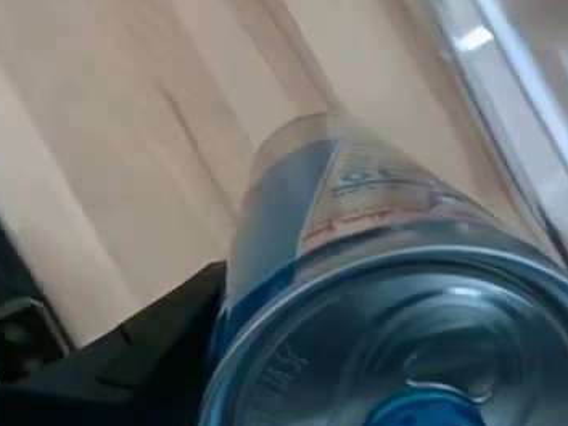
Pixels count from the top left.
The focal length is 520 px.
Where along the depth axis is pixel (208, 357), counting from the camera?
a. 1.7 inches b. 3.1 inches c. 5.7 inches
b.
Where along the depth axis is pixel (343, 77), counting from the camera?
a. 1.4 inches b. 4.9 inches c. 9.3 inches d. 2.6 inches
c.
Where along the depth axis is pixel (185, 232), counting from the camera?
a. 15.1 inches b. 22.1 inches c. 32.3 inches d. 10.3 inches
d.
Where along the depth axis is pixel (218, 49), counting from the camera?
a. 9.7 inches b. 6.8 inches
a.
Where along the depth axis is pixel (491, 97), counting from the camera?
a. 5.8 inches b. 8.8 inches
b.
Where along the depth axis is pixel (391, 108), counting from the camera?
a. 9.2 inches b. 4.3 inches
a.
